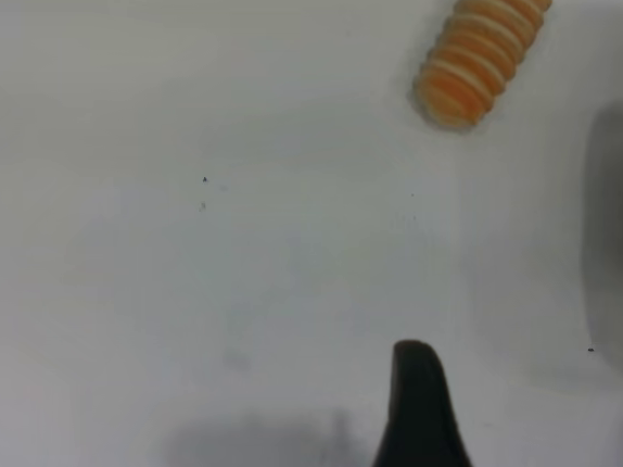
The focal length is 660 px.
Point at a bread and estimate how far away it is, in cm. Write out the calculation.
Position in the image: (494, 23)
Opposite edges: (447, 22), (520, 62)
Apparent size = sqrt((520 - 447)^2 + (62 - 22)^2) = 83 px
Actual size ≈ 6.1 cm
Distance = focal length * actual size / apparent size = 660 * 6.1 / 83 = 48.5 cm
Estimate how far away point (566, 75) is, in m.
0.52
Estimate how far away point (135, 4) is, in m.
0.53
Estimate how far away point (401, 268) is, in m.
0.48
